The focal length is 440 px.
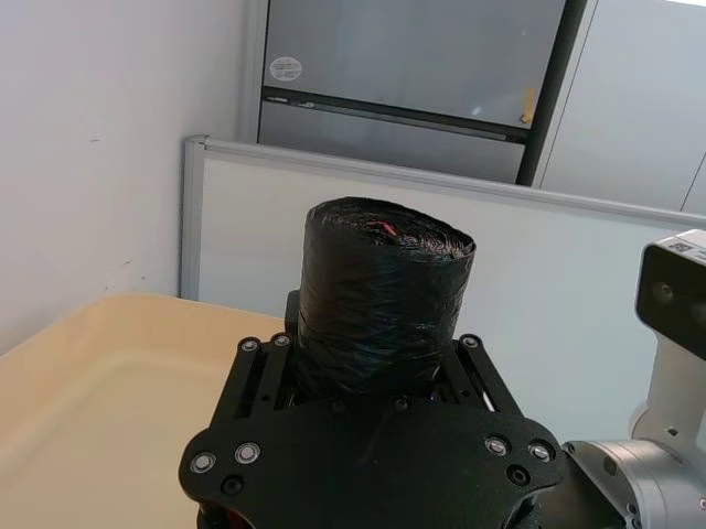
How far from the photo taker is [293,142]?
955 mm

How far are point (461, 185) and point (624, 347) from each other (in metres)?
0.430

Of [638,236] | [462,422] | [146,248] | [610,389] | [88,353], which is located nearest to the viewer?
[462,422]

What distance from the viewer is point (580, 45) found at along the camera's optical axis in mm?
807

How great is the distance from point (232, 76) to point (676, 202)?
94.7 cm

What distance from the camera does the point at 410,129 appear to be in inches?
36.87

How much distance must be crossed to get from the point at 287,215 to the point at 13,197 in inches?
15.67

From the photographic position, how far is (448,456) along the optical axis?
10.0 cm

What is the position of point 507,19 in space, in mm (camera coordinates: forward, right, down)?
(857, 307, -498)

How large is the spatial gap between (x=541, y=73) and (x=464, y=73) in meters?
0.156

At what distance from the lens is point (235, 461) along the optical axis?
99 millimetres

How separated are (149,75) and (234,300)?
385 millimetres

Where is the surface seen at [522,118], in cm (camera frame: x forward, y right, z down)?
(92.1, 35.9, -32.2)

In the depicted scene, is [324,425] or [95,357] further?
[95,357]

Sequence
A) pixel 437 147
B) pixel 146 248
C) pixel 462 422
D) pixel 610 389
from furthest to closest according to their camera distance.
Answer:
pixel 437 147, pixel 610 389, pixel 146 248, pixel 462 422

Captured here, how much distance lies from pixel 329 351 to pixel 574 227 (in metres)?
0.697

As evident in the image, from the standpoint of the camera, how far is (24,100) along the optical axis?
14.98 inches

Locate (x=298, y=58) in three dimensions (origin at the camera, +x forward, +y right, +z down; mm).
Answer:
(895, -114, -436)

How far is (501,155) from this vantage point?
3.115ft

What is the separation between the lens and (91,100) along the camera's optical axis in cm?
46.4

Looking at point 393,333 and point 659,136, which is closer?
point 393,333

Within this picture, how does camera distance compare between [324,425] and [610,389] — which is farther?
[610,389]

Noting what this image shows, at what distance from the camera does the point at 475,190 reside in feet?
2.293
